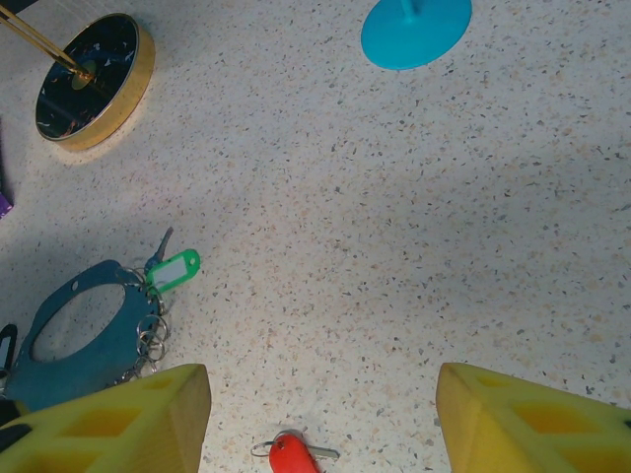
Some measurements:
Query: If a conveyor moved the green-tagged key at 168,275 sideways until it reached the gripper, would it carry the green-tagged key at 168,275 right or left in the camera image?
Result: right
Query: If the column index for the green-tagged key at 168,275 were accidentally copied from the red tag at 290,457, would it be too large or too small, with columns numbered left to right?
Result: too large
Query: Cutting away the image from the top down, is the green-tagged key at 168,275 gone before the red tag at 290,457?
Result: yes
